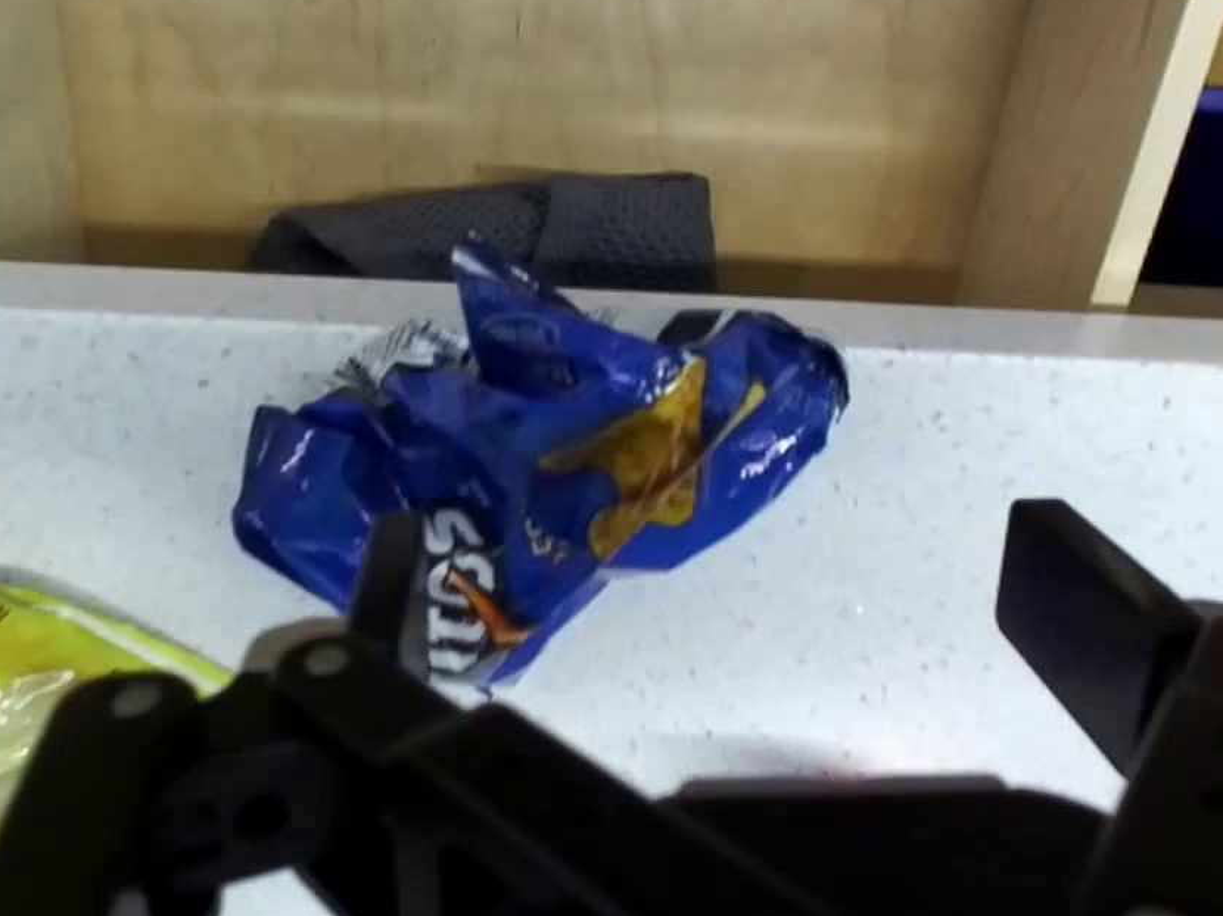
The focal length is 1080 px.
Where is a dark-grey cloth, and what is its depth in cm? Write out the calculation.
Location: (598, 230)
Endpoints: (273, 219), (712, 233)
Span in pixels = √((712 − 273)² + (233 − 219)²) = 439 px
Physical span ≈ 15.9 cm
Depth = focal length × physical span ÷ span in pixels = 1080 × 15.9 ÷ 439 = 39.1 cm
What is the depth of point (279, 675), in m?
0.114
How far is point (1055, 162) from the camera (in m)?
0.361
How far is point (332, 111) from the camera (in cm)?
39.4
